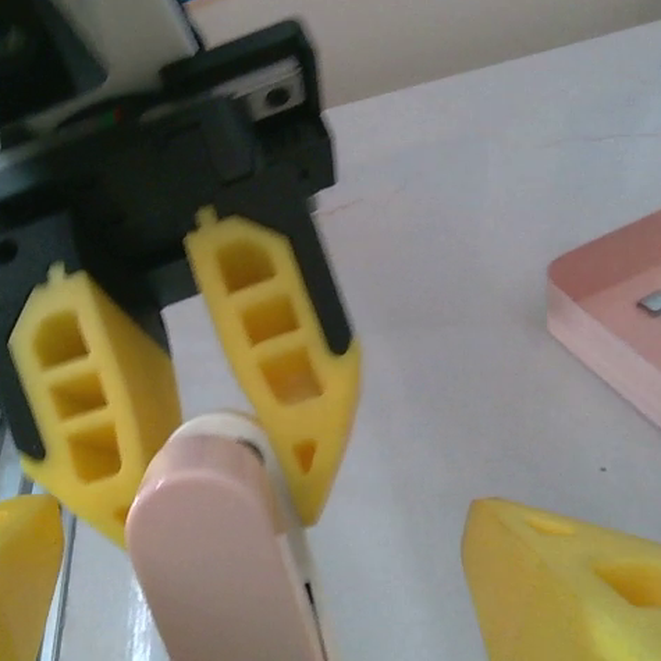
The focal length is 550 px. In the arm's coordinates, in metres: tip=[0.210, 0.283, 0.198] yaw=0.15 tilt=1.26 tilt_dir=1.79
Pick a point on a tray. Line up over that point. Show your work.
Tray: at (628, 356)
Going straight down, the gripper lands at: (262, 522)
Error right in the picture: about 0.158 m
Error up in the picture: about 0.140 m
Picture right, in the arm's axes = (cos(yaw), sin(yaw)) = (cos(0.15), sin(0.15)) = (0.989, 0.149)
Picture up, in the arm's axes = (-sin(yaw), cos(yaw)) = (-0.149, 0.989)
Move = error right * picture right + error up * picture up = 0.158 * (0.989, 0.149) + 0.140 * (-0.149, 0.989) = (0.135, 0.162) m
New position = tip + move = (0.210, 0.283) + (0.135, 0.162) = (0.345, 0.445) m
Length of the move = sqrt(0.135^2 + 0.162^2) = 0.211 m
Lined up already (within 0.02 m)? 0.211 >= 0.02, so no
